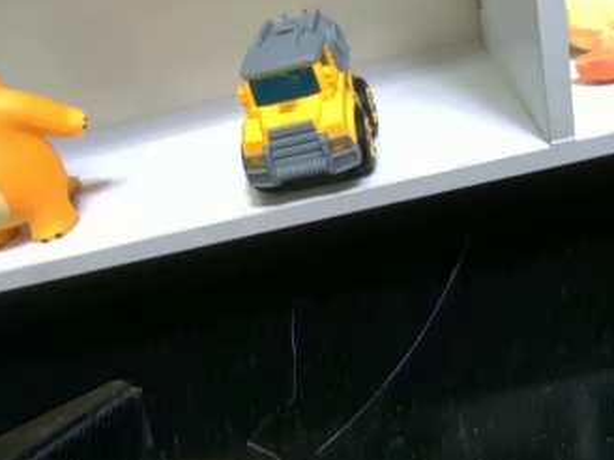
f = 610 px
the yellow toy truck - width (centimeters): 7
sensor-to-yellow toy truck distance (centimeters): 28
